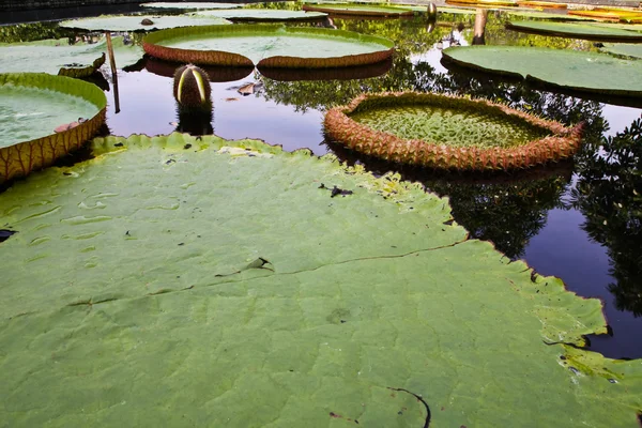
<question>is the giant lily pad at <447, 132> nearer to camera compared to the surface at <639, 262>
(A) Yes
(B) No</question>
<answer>(B)</answer>
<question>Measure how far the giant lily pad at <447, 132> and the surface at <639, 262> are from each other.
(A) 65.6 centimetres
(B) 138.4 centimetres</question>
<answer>(A)</answer>
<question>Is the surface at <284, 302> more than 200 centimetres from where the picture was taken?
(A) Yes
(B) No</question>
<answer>(B)</answer>
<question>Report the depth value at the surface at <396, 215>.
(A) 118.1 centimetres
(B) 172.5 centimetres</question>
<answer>(A)</answer>
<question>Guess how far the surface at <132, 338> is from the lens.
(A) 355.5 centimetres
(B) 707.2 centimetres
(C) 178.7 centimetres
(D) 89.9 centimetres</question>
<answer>(D)</answer>
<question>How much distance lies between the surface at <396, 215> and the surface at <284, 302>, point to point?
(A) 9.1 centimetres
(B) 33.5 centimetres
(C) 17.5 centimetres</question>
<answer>(B)</answer>
